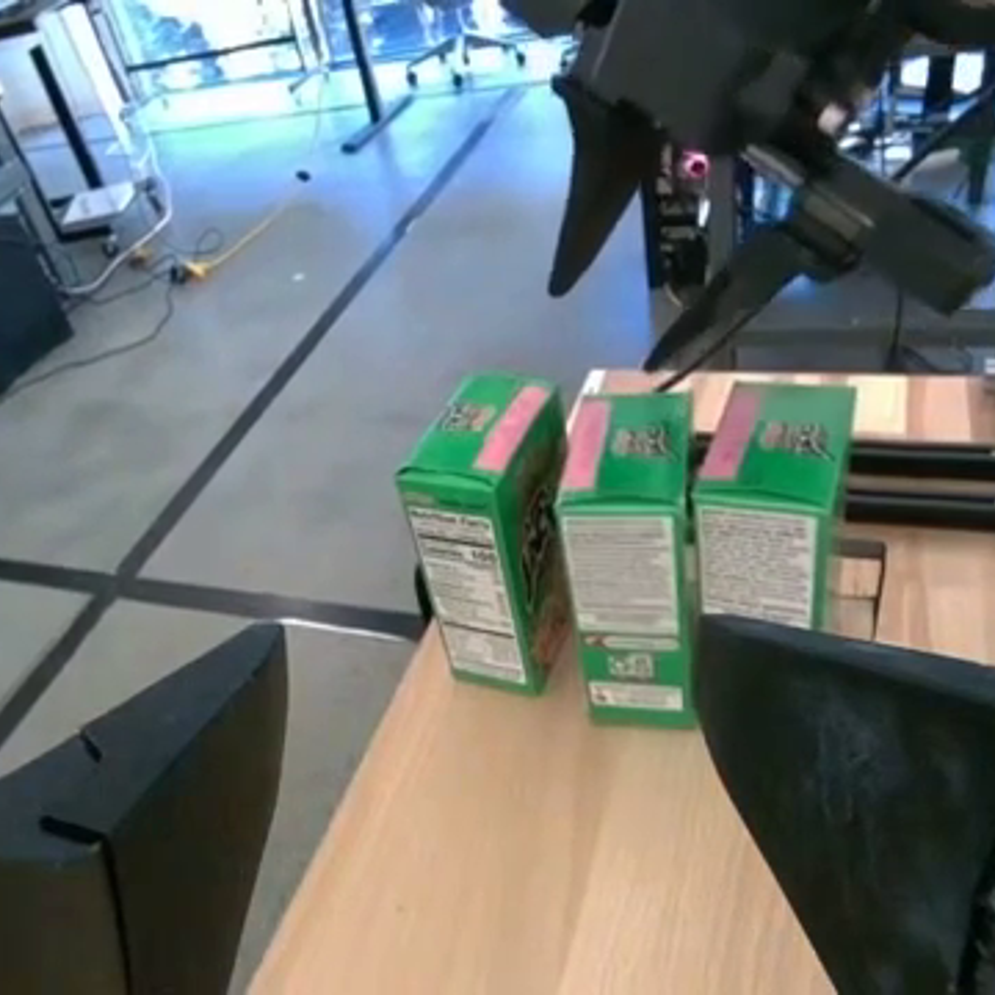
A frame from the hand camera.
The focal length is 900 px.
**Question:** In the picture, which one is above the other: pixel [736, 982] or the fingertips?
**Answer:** the fingertips

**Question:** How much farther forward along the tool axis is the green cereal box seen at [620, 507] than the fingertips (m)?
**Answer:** about 0.189 m

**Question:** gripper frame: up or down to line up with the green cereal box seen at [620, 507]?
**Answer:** down

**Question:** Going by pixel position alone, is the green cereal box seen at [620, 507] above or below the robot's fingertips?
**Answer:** above

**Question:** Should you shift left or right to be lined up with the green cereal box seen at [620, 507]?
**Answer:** right

